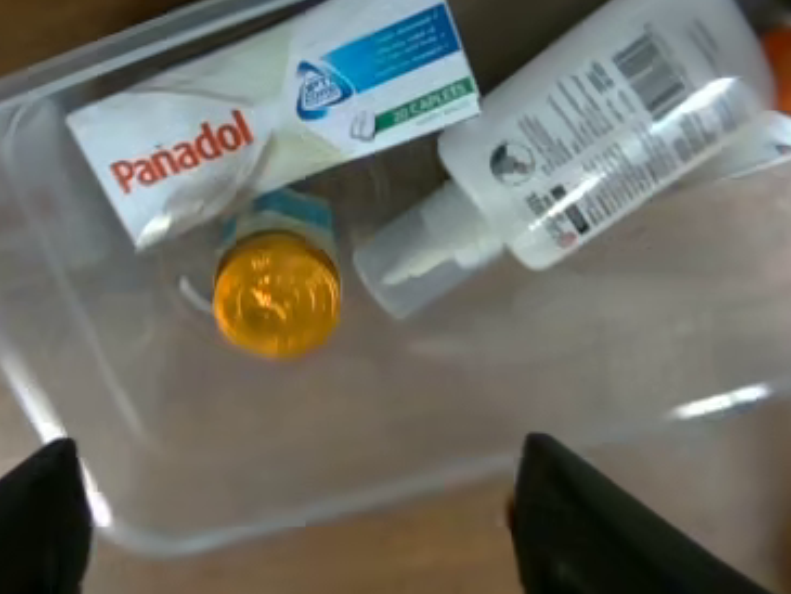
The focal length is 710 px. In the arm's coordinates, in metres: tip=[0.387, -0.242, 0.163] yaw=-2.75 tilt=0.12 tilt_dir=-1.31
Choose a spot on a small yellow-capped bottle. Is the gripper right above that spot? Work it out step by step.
Small yellow-capped bottle: at (274, 293)
Where the gripper would land: (297, 164)
Gap right in the picture ≈ -0.007 m
Gap up in the picture ≈ -0.025 m
Picture right, in the arm's axes = (cos(yaw), sin(yaw)) = (cos(-2.75), sin(-2.75)) = (-0.924, -0.382)
Picture up, in the arm's axes = (-sin(yaw), cos(yaw)) = (0.382, -0.924)
Move = gap right × picture right + gap up × picture up = -0.007 × (-0.924, -0.382) + (-0.025) × (0.382, -0.924) = (-0.003, 0.026) m
Target = tip + move = (0.387, -0.242) + (-0.003, 0.026) = (0.384, -0.216) m
Length of the move = √((-0.003)² + 0.026²) = 0.026 m
Lined up (within 0.02 m)? 0.026 ≥ 0.02, so no
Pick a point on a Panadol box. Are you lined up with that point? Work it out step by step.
Panadol box: at (263, 105)
Where the gripper would land: (297, 164)
Gap right in the picture ≈ -0.010 m
Gap up in the picture ≈ 0.028 m
Picture right, in the arm's axes = (cos(yaw), sin(yaw)) = (cos(-2.75), sin(-2.75)) = (-0.924, -0.382)
Picture up, in the arm's axes = (-sin(yaw), cos(yaw)) = (0.382, -0.924)
Move = gap right × picture right + gap up × picture up = -0.010 × (-0.924, -0.382) + 0.028 × (0.382, -0.924) = (0.020, -0.022) m
Target = tip + move = (0.387, -0.242) + (0.020, -0.022) = (0.407, -0.264) m
Length of the move = √(0.020² + (-0.022)²) = 0.030 m
Lined up (within 0.02 m)? 0.030 ≥ 0.02, so no
